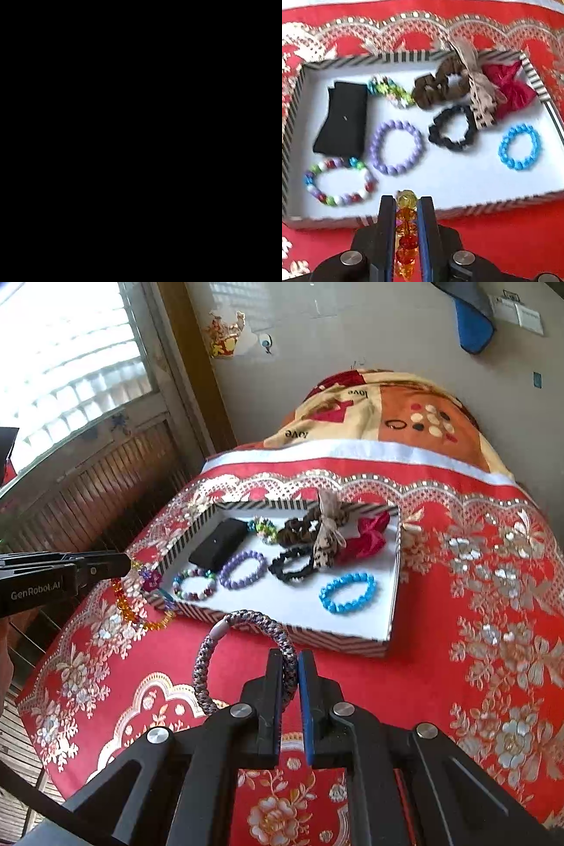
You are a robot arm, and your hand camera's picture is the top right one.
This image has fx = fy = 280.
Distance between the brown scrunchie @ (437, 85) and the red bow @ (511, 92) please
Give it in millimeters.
103 millimeters
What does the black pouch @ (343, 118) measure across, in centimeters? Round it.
5 centimeters
